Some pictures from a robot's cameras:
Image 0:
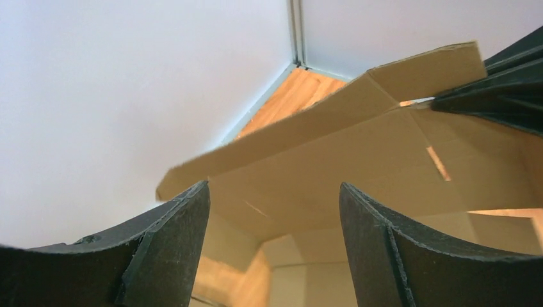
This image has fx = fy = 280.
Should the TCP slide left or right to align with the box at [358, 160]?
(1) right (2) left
1
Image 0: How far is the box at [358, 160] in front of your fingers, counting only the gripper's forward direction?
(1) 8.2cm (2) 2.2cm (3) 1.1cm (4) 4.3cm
1
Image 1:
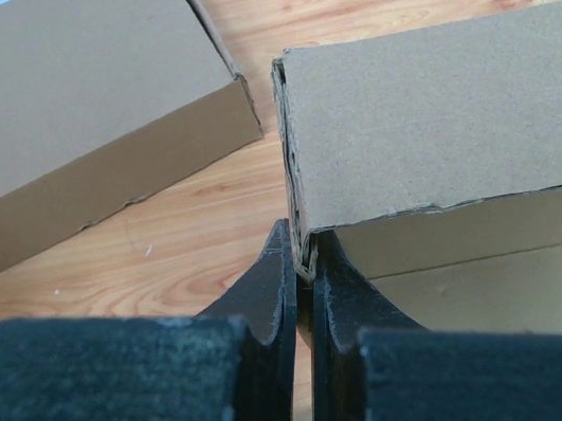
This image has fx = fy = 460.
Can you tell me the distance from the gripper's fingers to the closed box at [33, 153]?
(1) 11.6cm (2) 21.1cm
2
